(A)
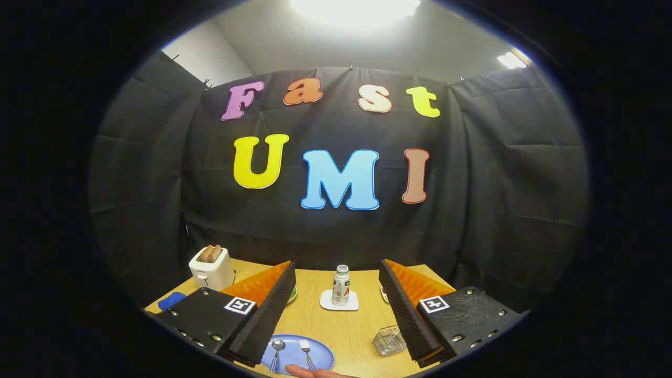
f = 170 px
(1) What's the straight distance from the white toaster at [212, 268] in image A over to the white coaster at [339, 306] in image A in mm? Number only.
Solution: 473
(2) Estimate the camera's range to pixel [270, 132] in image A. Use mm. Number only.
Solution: 751
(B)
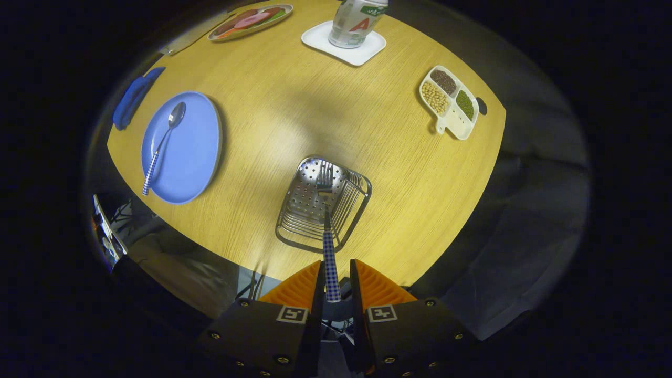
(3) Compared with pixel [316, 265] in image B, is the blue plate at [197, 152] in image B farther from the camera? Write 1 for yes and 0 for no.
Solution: 1
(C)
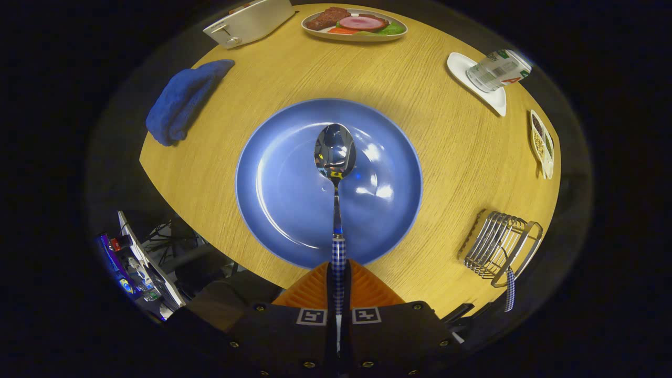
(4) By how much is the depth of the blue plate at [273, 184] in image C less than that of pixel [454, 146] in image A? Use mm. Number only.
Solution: 526
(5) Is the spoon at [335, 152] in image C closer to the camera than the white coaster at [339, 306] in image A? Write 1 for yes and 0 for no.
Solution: 1
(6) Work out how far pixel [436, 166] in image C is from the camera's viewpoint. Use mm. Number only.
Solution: 190
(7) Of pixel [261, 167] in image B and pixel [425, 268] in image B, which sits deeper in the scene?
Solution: pixel [425, 268] in image B
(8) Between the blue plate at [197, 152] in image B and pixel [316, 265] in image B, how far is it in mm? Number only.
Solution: 264
